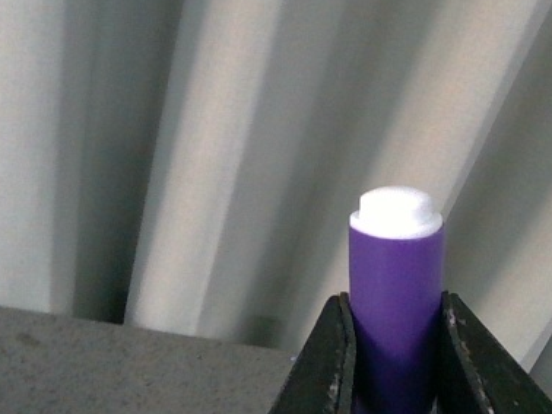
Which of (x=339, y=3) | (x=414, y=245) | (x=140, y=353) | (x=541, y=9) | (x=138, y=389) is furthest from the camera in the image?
(x=140, y=353)

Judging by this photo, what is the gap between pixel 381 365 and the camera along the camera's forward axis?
3.44 inches

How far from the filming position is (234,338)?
1.511ft

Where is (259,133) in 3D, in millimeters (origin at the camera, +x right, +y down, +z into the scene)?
(-10, -45, 358)

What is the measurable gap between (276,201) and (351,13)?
13.5cm

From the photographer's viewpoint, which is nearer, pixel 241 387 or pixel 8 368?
pixel 8 368

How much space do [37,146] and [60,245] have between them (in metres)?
0.075

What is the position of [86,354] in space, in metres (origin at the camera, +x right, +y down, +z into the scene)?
(-0.122, 0.096, 0.393)

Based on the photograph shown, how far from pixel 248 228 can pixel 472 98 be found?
0.556ft

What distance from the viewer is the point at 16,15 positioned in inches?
12.09

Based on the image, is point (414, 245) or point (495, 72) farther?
point (495, 72)

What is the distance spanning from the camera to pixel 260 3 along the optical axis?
1.026ft

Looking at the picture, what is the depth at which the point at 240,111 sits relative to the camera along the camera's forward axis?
1.130ft

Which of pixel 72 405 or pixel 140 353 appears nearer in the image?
pixel 72 405

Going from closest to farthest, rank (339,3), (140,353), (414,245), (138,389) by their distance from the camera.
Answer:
(414,245) < (339,3) < (138,389) < (140,353)

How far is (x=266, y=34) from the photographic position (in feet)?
1.054

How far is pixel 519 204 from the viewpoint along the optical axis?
0.418 metres

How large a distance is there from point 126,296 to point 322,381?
39.8cm

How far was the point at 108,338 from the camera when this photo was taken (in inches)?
16.21

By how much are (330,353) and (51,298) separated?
36.6 centimetres

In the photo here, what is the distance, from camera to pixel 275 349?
1.559ft

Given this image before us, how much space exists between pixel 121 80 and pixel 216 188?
0.296 feet

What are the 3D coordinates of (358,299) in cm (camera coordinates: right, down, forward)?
(1.3, 1.4, 8.8)
